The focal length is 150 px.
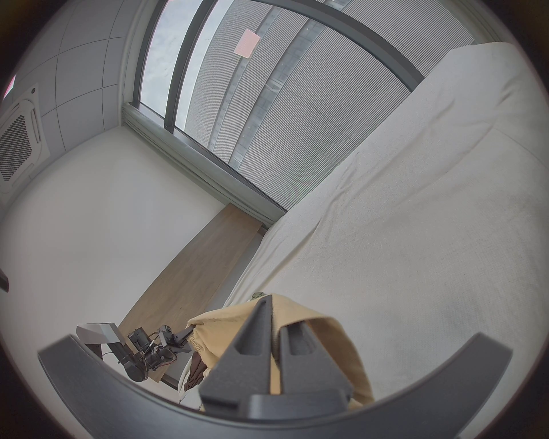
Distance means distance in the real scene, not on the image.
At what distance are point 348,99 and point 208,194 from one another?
1.46 meters

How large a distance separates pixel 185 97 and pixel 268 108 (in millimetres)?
905

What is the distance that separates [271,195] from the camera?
136.8 centimetres

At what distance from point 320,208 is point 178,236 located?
1.10 meters

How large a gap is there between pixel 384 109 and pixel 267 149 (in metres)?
0.88

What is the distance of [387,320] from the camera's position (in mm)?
132

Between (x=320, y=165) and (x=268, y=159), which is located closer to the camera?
(x=320, y=165)

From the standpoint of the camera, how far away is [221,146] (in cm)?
126.0

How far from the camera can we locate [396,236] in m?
0.20

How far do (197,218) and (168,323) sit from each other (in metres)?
0.87

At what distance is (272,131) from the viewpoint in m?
1.01

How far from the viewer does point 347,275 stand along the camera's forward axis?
0.813ft

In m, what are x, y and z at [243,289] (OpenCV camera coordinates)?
(-0.163, 0.377, 0.753)

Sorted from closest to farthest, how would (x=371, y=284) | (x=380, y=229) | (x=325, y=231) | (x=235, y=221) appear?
(x=371, y=284) → (x=380, y=229) → (x=325, y=231) → (x=235, y=221)

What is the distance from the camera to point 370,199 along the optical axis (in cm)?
32.8

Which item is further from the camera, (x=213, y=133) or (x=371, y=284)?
(x=213, y=133)

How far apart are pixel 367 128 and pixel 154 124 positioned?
1928 mm

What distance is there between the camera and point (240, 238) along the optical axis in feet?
4.14

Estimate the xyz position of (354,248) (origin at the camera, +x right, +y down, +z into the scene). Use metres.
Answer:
(0.166, 0.058, 0.278)

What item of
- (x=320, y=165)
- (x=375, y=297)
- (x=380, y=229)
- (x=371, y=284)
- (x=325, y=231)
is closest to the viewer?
(x=375, y=297)

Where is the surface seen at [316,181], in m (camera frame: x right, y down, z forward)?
(0.333, -0.302, 1.112)

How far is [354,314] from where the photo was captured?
18.1 cm

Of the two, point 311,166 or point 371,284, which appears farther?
point 311,166
